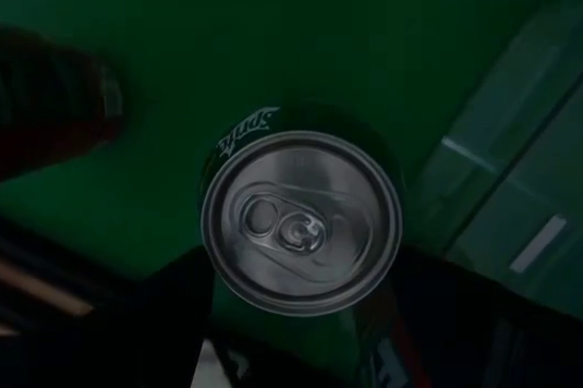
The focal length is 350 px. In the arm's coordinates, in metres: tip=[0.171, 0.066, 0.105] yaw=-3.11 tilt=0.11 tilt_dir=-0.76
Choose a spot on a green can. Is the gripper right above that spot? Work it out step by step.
Green can: at (302, 216)
Spot straight below the gripper: (299, 261)
Gap right in the picture: about 0.000 m
Gap up in the picture: about 0.016 m
Picture right, in the arm's axes = (cos(yaw), sin(yaw)) = (cos(-3.11), sin(-3.11)) = (-1.000, -0.032)
Picture up, in the arm's axes = (-sin(yaw), cos(yaw)) = (0.032, -1.000)
Move = gap right * picture right + gap up * picture up = 0.000 * (-1.000, -0.032) + 0.016 * (0.032, -1.000) = (0.001, -0.016) m
Goal = tip + move = (0.171, 0.066) + (0.001, -0.016) = (0.172, 0.050) m
Length of the move = sqrt(0.001^2 + (-0.016)^2) = 0.016 m
Lined up (within 0.02 m)? 0.016 < 0.02, so yes
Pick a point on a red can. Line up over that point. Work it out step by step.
Red can: at (19, 97)
Spot straight below the gripper: (299, 261)
Gap right in the picture: about -0.106 m
Gap up in the picture: about 0.050 m
Picture right, in the arm's axes = (cos(yaw), sin(yaw)) = (cos(-3.11), sin(-3.11)) = (-1.000, -0.032)
Picture up, in the arm's axes = (-sin(yaw), cos(yaw)) = (0.032, -1.000)
Move = gap right * picture right + gap up * picture up = -0.106 * (-1.000, -0.032) + 0.050 * (0.032, -1.000) = (0.108, -0.047) m
Goal = tip + move = (0.171, 0.066) + (0.108, -0.047) = (0.279, 0.019) m
Length of the move = sqrt(0.108^2 + (-0.047)^2) = 0.118 m
Lined up to begin with (within 0.02 m)? 0.118 >= 0.02, so no
